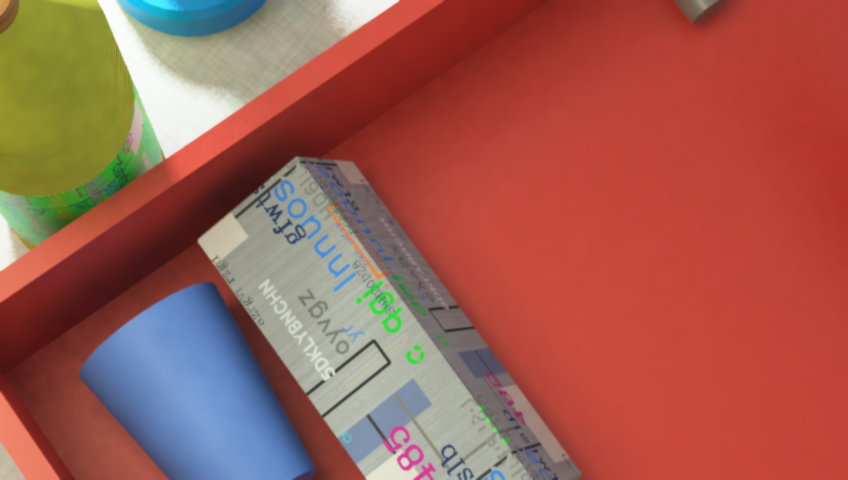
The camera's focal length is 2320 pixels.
Q: Pixel (678,67) is how far from the camera? Answer in a sentence.
A: The z-distance from the camera to pixel (678,67) is 123 cm.
Q: Pixel (289,211) is how far from the camera? Answer in a sentence.
A: The z-distance from the camera to pixel (289,211) is 112 cm.
Q: Pixel (457,401) is how far from the camera? Answer in a sentence.
A: The z-distance from the camera to pixel (457,401) is 110 cm.
Q: Pixel (821,37) is how far from the camera? Answer in a sentence.
A: The z-distance from the camera to pixel (821,37) is 124 cm.
Q: Pixel (394,152) is how far from the camera? Answer in a sentence.
A: The z-distance from the camera to pixel (394,152) is 122 cm.
